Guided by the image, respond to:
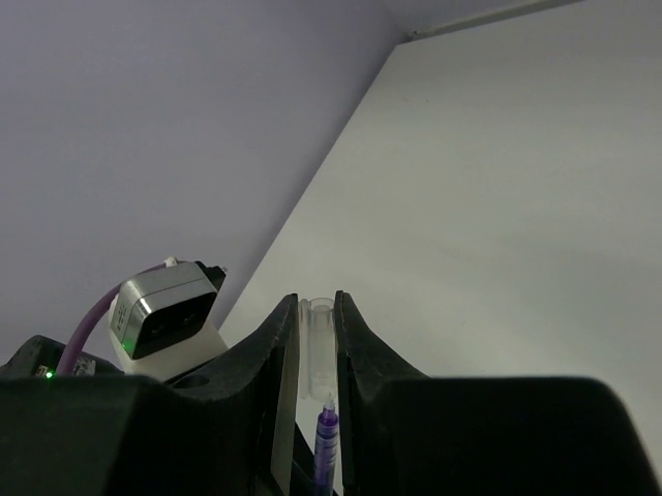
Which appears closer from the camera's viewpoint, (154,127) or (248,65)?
(154,127)

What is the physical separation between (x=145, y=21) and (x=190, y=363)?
55.7cm

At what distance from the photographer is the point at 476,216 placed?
439 millimetres

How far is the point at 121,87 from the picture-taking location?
57.8 centimetres

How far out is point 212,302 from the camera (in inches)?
8.48

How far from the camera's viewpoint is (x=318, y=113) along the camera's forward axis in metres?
0.739

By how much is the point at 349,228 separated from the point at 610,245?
1.103 feet

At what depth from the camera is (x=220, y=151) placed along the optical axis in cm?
67.1

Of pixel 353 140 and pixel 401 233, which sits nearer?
pixel 401 233

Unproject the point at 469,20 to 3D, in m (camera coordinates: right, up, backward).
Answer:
(0.218, 0.371, -0.649)

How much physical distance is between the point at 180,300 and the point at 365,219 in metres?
0.407

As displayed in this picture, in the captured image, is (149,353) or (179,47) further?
(179,47)

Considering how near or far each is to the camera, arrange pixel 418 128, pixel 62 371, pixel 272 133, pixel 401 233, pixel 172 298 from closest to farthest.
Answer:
1. pixel 172 298
2. pixel 62 371
3. pixel 401 233
4. pixel 418 128
5. pixel 272 133

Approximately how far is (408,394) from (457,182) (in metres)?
0.483

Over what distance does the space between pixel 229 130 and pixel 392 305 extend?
0.408 metres

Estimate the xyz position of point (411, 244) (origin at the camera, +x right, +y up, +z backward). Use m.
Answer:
(0.093, 0.008, -0.490)

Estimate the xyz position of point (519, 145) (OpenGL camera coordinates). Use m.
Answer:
(0.204, 0.116, -0.444)

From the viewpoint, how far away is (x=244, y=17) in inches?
25.00

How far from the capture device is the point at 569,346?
12.33 inches

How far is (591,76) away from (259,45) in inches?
18.89

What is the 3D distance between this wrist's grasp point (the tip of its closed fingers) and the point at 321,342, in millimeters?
17

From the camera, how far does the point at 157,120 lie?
613 mm

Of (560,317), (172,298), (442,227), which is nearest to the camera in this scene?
(172,298)

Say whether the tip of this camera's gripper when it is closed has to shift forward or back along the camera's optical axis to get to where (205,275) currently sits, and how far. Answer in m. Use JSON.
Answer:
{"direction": "forward", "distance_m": 0.065}

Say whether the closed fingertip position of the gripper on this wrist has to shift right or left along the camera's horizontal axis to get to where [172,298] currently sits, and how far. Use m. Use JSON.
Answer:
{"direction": "left", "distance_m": 0.071}

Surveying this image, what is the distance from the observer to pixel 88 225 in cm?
60.3

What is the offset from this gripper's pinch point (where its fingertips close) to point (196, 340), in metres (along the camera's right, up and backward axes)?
(-0.070, -0.030, -0.075)
